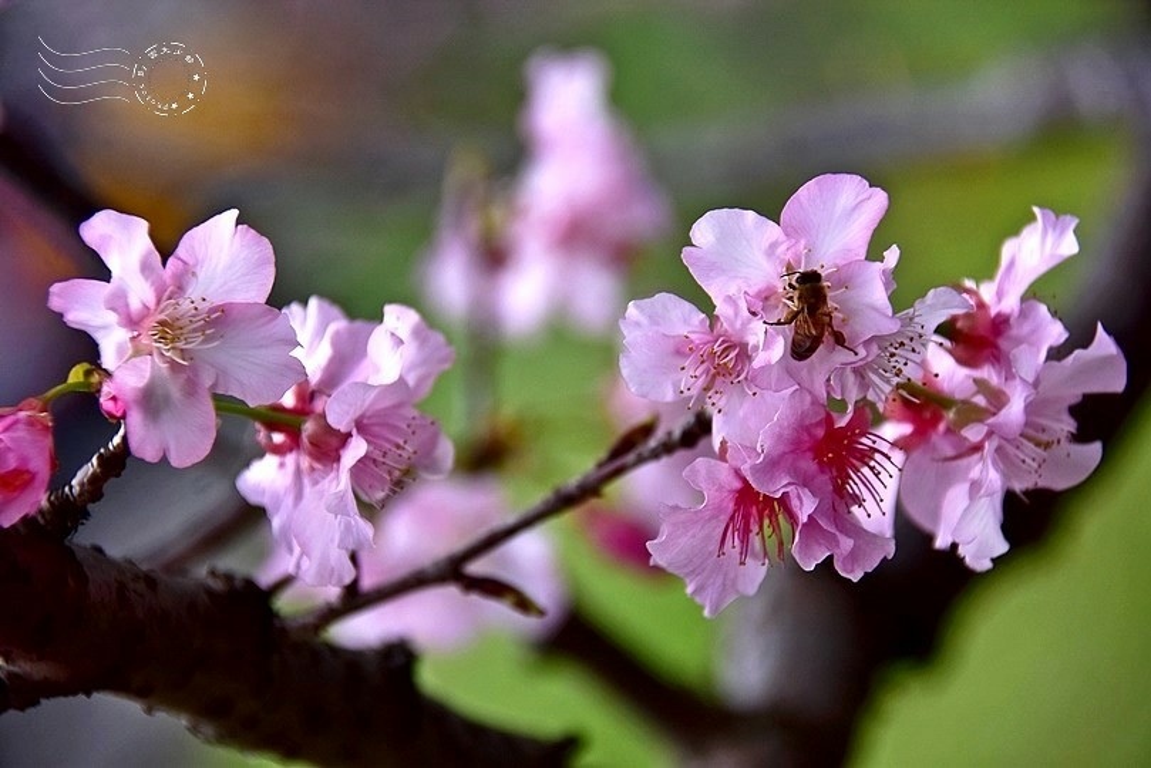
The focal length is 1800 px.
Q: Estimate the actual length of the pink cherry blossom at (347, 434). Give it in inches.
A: Around 1.6 inches
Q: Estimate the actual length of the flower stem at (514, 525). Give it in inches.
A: Around 2.9 inches
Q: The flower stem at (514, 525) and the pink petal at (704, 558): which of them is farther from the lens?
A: The flower stem
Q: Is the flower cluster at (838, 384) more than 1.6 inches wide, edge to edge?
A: Yes
